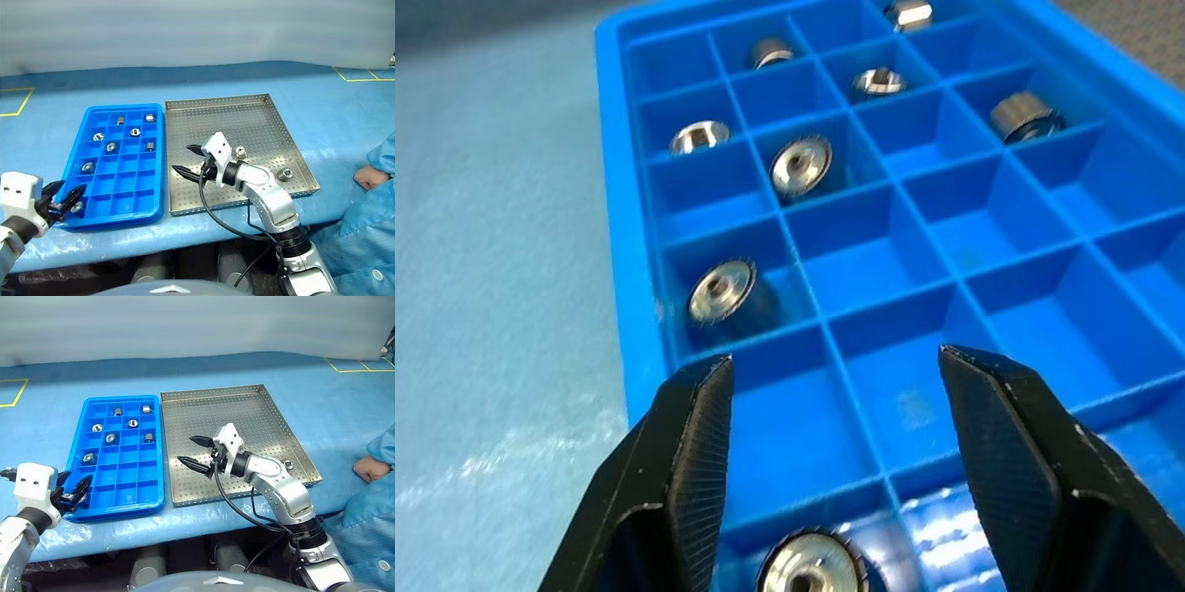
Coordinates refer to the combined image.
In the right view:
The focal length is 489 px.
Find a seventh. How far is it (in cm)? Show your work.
Position in the image: (814, 570)
Endpoints: (767, 560), (863, 560)
Size in the image = 863 − 767 = 96 px
True size ≈ 2.8 cm
Depth = focal length × true size / size in the image = 489 × 2.8 / 96 = 14.3 cm
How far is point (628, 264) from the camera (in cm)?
18.9
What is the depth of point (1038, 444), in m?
0.067
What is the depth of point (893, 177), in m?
0.211
